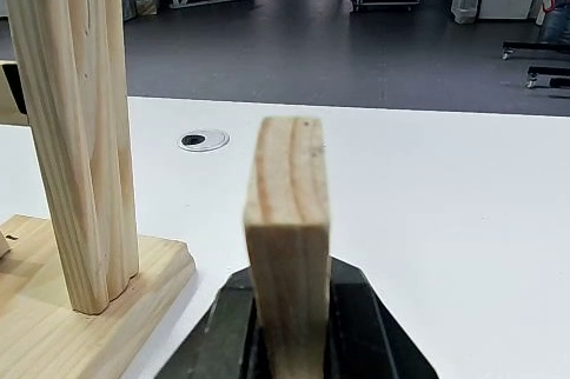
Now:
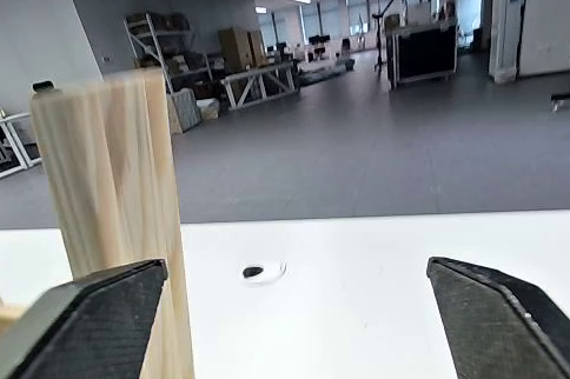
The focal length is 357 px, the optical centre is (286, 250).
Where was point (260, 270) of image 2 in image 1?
[202, 138]
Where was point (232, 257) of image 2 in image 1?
[173, 126]
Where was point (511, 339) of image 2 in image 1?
on the gripper
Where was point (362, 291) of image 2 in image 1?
hidden
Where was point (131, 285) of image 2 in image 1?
on the gripper
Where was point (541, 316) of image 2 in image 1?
on the gripper
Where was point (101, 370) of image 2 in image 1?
on the gripper
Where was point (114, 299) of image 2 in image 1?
on the gripper
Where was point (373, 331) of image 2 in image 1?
hidden
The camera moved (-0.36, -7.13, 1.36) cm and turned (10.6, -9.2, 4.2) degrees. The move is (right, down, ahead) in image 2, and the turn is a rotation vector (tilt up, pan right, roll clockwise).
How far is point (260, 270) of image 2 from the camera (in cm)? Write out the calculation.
Match in image 1: (202, 138)
Lens distortion: small
Without the rotation = (202, 138) rotated by (-10.6, 9.2, -4.2) degrees = (258, 213)
Disparity in y = 213 − 270 = -57 px
Pixels from centre = 213 − 250 = -37 px
Depth = (focal length × move down − pixels from centre × move ahead) / disparity = (357 × (-7.13) − (-37) × 1.36) / (-57) = (-2545.41 − (-50.32)) / (-57) = -2495.09 / (-57) = 43.8 cm
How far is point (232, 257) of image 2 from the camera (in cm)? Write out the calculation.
Match in image 1: (173, 126)
Lens distortion: small
Without the rotation = (173, 126) rotated by (-10.6, 9.2, -4.2) degrees = (231, 205)
Disparity in y = 205 − 257 = -52 px
Pixels from centre = 205 − 250 = -45 px
Depth = (focal length × move down − pixels from centre × move ahead) / disparity = (357 × (-7.13) − (-45) × 1.36) / (-52) = (-2545.41 − (-61.2)) / (-52) = -2484.21 / (-52) = 47.8 cm
